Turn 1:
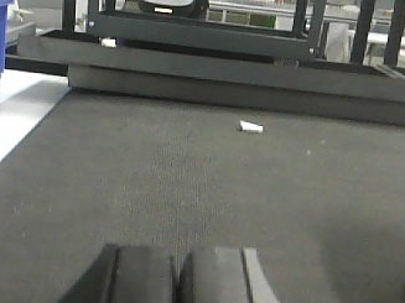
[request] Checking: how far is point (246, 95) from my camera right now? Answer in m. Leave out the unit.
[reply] 1.063
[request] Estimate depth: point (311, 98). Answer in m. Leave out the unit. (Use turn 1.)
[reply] 1.073
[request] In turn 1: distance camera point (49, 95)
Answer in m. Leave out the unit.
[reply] 0.991
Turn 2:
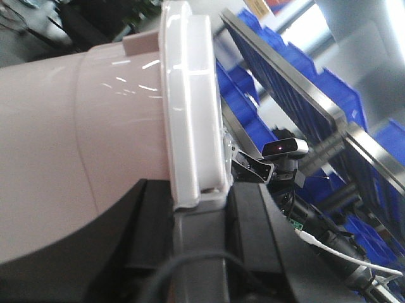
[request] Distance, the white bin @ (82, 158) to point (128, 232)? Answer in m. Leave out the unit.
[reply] 0.053
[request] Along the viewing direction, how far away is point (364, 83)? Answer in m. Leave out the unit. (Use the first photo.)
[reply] 1.056
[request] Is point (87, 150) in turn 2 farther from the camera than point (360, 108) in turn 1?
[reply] nope
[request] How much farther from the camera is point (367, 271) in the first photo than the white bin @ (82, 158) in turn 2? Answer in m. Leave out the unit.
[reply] 0.391
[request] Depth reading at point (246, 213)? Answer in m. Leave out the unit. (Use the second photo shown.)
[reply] 0.091
